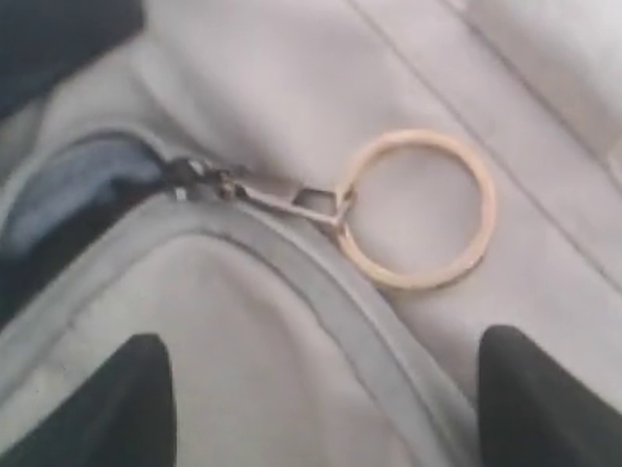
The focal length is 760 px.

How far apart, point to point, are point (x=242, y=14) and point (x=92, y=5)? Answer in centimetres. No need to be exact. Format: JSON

{"result_cm": 3}

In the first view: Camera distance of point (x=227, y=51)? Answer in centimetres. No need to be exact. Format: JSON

{"result_cm": 16}

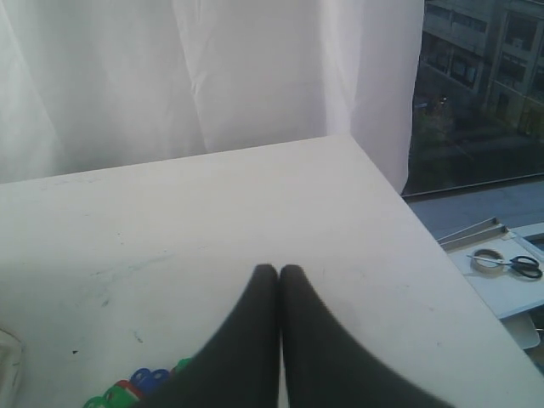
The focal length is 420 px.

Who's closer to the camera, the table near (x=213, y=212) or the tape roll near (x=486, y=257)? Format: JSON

{"result": "table"}

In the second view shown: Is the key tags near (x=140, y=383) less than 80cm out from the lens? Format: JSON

{"result": true}

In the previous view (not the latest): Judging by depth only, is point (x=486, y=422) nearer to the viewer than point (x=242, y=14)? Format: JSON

{"result": true}

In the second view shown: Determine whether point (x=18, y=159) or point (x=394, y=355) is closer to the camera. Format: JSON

{"result": "point (x=394, y=355)"}

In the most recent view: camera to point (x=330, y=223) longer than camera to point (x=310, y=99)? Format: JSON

{"result": false}

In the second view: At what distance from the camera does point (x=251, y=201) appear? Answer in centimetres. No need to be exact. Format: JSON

{"result_cm": 60}

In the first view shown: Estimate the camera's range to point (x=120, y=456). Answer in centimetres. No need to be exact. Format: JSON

{"result_cm": 9}

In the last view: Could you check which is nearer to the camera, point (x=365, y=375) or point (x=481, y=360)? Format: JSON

{"result": "point (x=365, y=375)"}

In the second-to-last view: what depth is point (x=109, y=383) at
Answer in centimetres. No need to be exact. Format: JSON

{"result_cm": 10}

